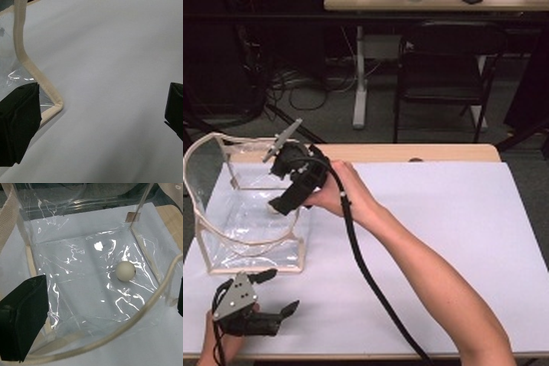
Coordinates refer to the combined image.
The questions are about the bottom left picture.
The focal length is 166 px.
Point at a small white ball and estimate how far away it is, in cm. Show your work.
Position in the image: (125, 271)
Edge pixels: (115, 271), (135, 271)
Span in pixels = 135 − 115 = 20 px
Physical span ≈ 4.1 cm
Distance = focal length × physical span ÷ span in pixels = 166 × 4.1 ÷ 20 = 34.0 cm
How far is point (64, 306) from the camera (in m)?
0.30
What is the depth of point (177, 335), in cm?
31.0
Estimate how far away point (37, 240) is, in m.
0.35
